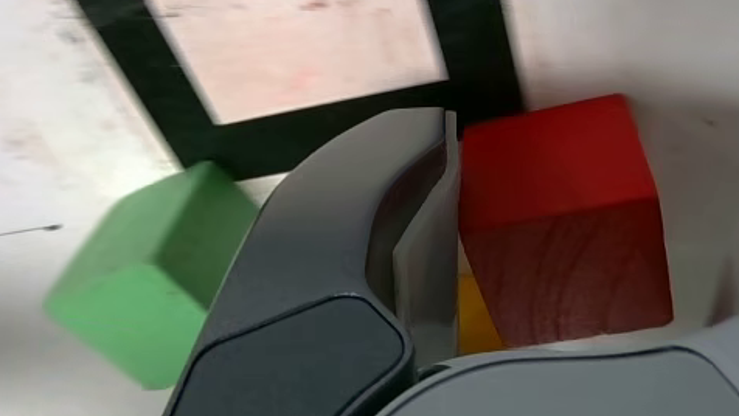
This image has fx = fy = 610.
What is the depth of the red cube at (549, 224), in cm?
11.8
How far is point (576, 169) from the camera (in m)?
0.126
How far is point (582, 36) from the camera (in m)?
0.134
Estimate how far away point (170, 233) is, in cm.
14.3
